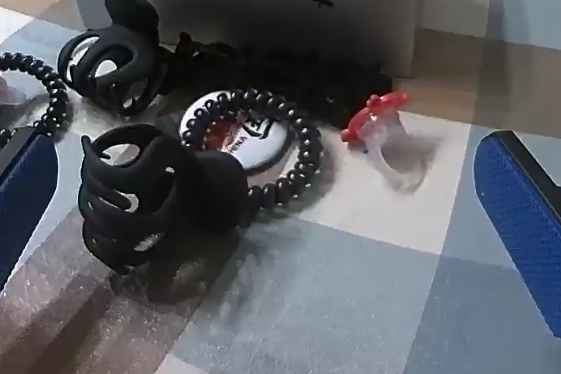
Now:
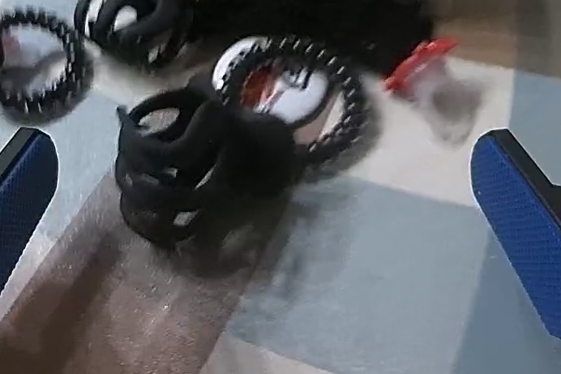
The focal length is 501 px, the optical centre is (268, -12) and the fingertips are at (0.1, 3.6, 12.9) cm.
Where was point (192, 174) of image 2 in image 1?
[150, 201]
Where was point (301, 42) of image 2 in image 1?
[263, 95]
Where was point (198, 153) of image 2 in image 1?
[153, 179]
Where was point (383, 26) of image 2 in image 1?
[342, 83]
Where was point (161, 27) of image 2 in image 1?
[137, 76]
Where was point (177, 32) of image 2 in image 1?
[152, 82]
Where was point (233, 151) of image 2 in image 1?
[188, 184]
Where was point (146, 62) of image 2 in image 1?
[121, 108]
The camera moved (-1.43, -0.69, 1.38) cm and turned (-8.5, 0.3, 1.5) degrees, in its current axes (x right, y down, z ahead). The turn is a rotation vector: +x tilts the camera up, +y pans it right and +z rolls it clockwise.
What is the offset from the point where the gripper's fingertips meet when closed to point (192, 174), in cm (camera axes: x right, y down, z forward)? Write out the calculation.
In image 1: (150, 201)
Lens distortion: too large to triangulate
Depth by eye: about 12.7 cm
Right of the camera: about -2.0 cm
Down from the camera: about 5.0 cm
Offset = (right, down, depth) - fingertips = (-2.0, 5.0, 12.7) - (0.1, 3.6, 12.9) = (-2.1, 1.4, -0.2) cm
Would the fingertips close on that exact spot? maybe
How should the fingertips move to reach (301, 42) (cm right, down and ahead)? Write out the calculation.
In image 1: (263, 95)
Lens distortion: small
With the camera's turn undone = (263, 95) rotated by (8.5, -0.3, -1.5) degrees = (262, 19)
Disparity in x = 262 - 301 = -39 px
Pixels from centre = 262 - 268 = -6 px
Depth = (focal length * move right - pixels from centre * move ahead) / disparity = (501 * (-1.43) - (-6) * 1.38) / (-39) = (-716.43 - (-8.28)) / (-39) = -708.15 / (-39) = 18.2 cm
Right of the camera = (x - centre x) * depth / focal length = (301 - 268) * 18.2 / 501 = 1.2 cm
Down from the camera = (y - centre y) * depth / focal length = (42 - (-12)) * 18.2 / 501 = 2.0 cm
Offset = (right, down, depth) - fingertips = (1.2, 2.0, 18.2) - (0.1, 3.6, 12.9) = (1.1, -1.6, 5.3) cm
Would the fingertips close on that exact spot? no
